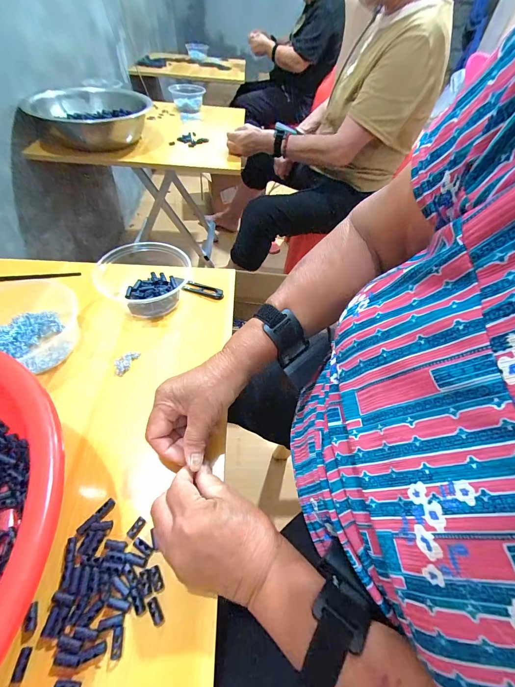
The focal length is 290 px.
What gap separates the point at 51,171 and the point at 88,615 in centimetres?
111.8

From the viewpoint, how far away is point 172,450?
298 millimetres

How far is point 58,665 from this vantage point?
223 mm

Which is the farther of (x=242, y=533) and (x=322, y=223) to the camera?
(x=322, y=223)

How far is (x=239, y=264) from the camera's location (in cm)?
97.5

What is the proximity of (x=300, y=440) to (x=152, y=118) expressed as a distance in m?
1.126

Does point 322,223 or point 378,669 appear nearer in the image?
point 378,669

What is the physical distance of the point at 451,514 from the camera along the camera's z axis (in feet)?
0.498

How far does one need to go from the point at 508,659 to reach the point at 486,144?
254 mm

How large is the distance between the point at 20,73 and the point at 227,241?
853 millimetres

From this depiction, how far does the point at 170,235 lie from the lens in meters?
1.374

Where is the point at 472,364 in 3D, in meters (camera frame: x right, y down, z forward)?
(0.111, 0.011, 0.151)

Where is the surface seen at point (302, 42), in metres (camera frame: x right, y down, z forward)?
(0.207, -1.390, 1.350)

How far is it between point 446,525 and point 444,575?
0.077 ft

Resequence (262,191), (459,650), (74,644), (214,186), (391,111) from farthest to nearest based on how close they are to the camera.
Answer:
1. (214,186)
2. (262,191)
3. (391,111)
4. (74,644)
5. (459,650)

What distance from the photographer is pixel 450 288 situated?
0.170m

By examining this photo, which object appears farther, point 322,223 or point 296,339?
point 322,223

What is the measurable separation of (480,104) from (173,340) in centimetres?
39.7

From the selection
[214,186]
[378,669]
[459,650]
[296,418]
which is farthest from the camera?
[214,186]

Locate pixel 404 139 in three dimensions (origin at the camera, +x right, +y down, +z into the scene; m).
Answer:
(0.414, -0.572, 0.820)

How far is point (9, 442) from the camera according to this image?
304 mm

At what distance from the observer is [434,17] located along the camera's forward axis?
65.0 centimetres

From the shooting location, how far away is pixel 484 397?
0.145 meters
